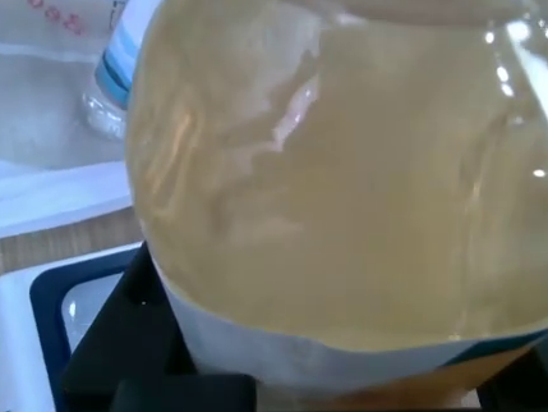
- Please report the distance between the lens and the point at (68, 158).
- Roughly 11.3 in from the viewpoint.
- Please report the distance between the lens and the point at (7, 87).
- Roughly 11.4 in from the viewpoint.
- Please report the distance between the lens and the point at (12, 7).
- Roughly 12.3 in from the viewpoint.
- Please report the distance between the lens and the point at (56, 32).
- Roughly 12.8 in from the viewpoint.
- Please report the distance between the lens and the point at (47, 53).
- Roughly 12.4 in from the viewpoint.
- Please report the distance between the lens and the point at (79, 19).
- Roughly 13.4 in from the viewpoint.
